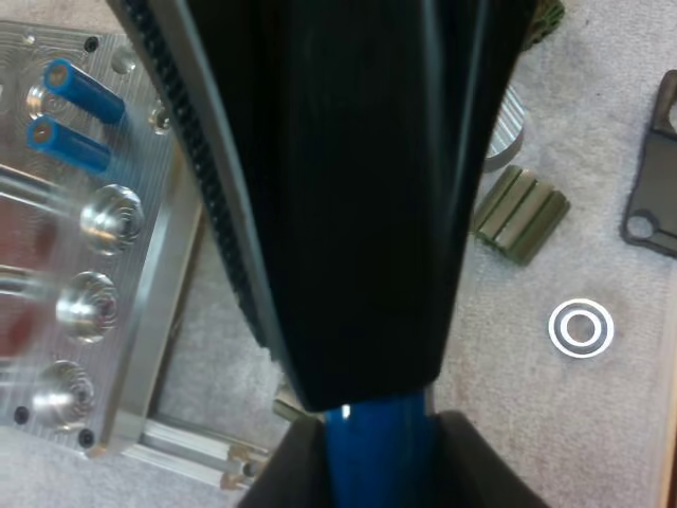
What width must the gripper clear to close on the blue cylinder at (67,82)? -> about 0.7 inches
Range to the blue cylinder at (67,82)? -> about 12.9 inches
